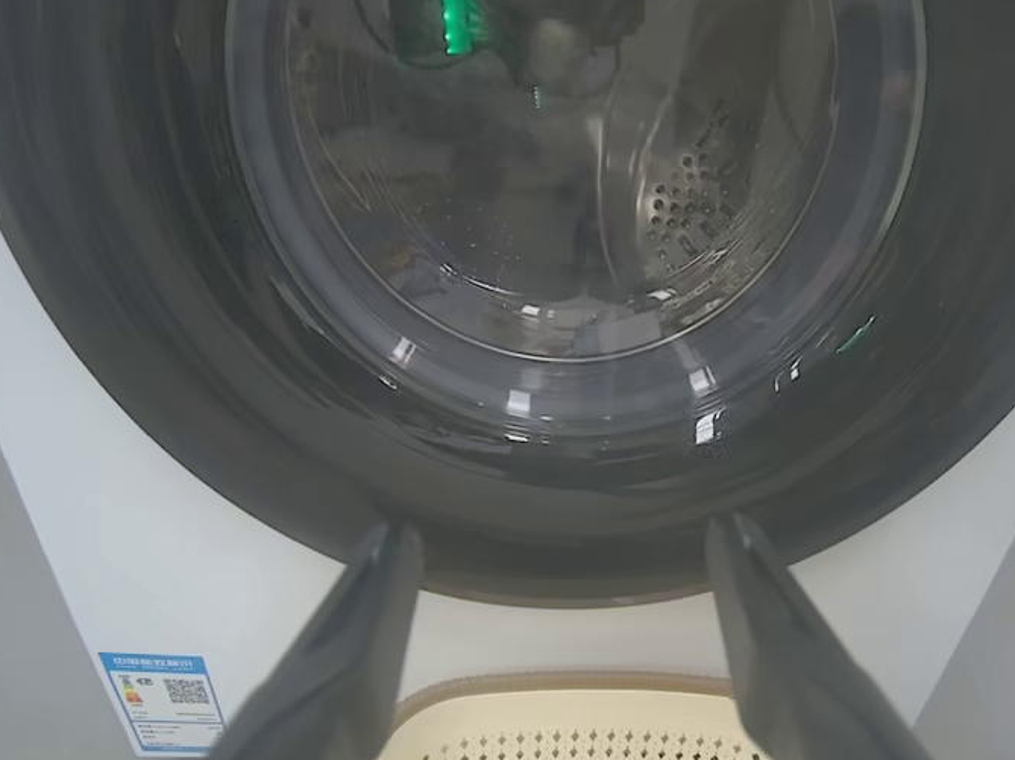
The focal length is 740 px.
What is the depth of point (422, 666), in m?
0.497
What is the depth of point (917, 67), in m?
0.311
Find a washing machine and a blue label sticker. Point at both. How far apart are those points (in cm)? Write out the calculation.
Washing machine: pixel (750, 257), depth ≈ 37.5 cm
Blue label sticker: pixel (164, 689), depth ≈ 50.0 cm
Offset across the image ≈ 45.5 cm
Depth offset = 50.0 - 37.5 = 12.5 cm
Distance = √(offset across the image² + depth offset²) = √(45.5² + 12.5²) = 47.2 cm
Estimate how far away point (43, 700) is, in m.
0.592
